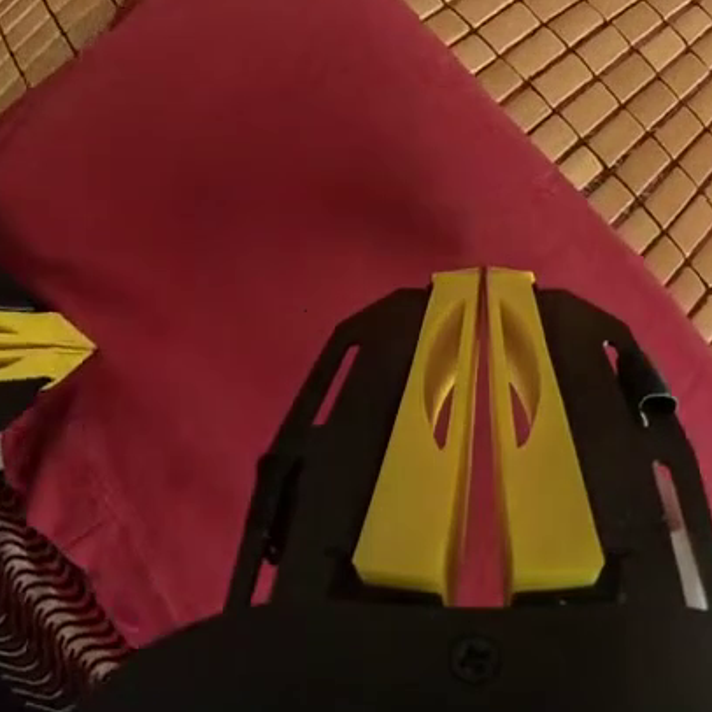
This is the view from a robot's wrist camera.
Depth estimate for the spot at [304, 300], please. (in centimeters) Reply in plain English. -> The distance between the lens and the spot at [304, 300] is 24.6 centimetres.
If I drew a straight line from the spot at [321, 286] to the spot at [686, 242], how long would it be in centimeters? Reply in plain English. -> Measured point to point, the spot at [321, 286] and the spot at [686, 242] are 21.7 centimetres apart.
Give me the depth of the spot at [321, 286]. (in centimeters) Reply in plain English. -> Relative to the camera, the spot at [321, 286] sits at a depth of 24.5 centimetres.
